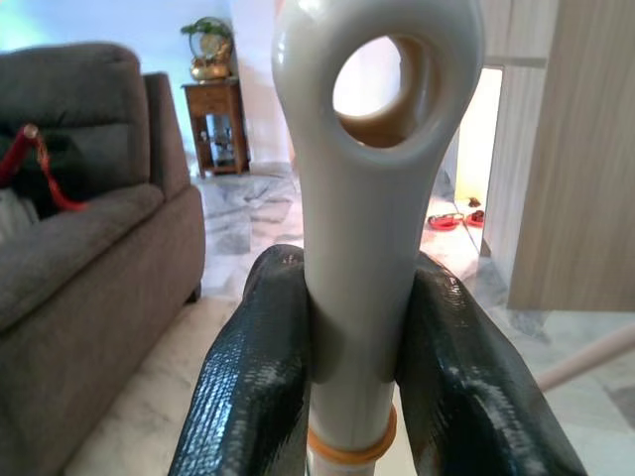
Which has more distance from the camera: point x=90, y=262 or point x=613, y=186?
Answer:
Point x=613, y=186
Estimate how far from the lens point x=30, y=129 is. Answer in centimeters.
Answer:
84.4 centimetres
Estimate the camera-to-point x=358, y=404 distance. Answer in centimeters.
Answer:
8.6 centimetres
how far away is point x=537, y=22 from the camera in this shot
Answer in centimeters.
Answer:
112.4 centimetres
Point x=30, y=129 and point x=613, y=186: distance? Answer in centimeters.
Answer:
146.1 centimetres
